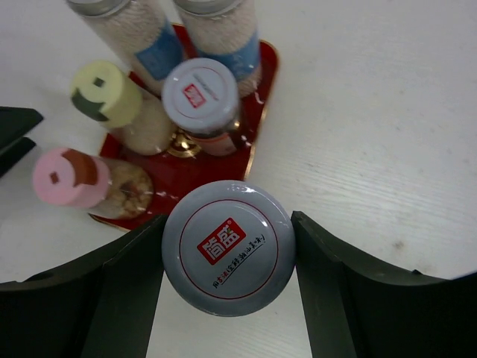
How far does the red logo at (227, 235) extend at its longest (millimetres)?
That's around 20 mm.
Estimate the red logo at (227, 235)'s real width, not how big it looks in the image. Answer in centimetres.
Around 1.1 cm, I'd say.
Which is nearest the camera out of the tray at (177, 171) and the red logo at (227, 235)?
The red logo is nearer.
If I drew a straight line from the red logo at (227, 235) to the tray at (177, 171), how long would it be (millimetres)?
212 mm or so.
